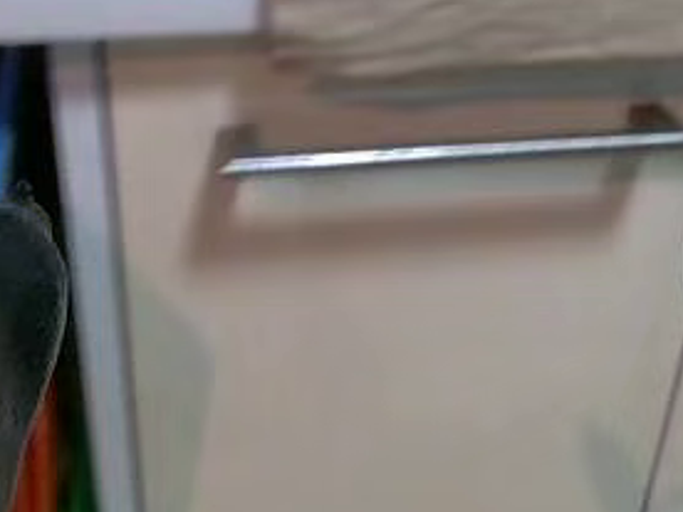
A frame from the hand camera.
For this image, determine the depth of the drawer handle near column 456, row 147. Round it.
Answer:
43 centimetres or so.
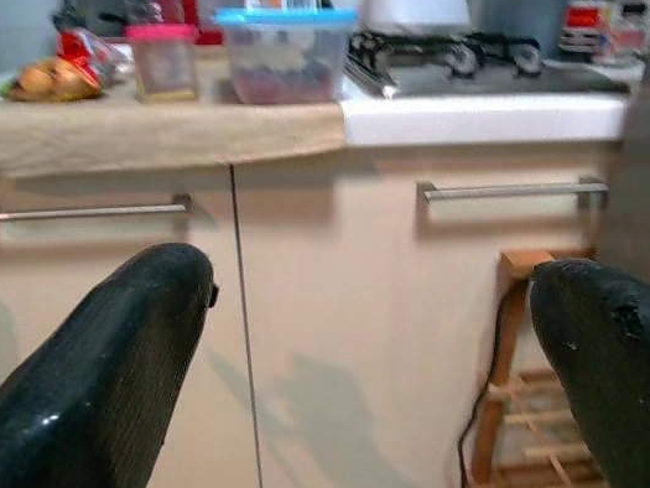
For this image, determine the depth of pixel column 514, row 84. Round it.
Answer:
50 centimetres or so.
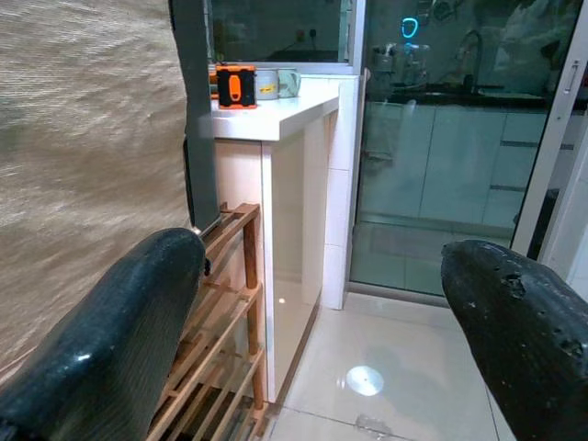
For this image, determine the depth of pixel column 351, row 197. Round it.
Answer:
116 centimetres or so.
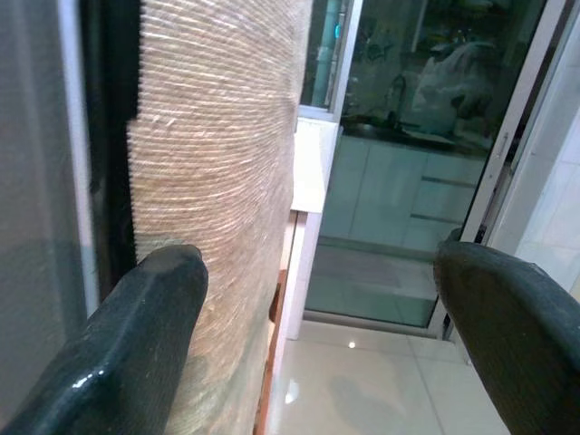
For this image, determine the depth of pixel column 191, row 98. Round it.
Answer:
9 centimetres or so.
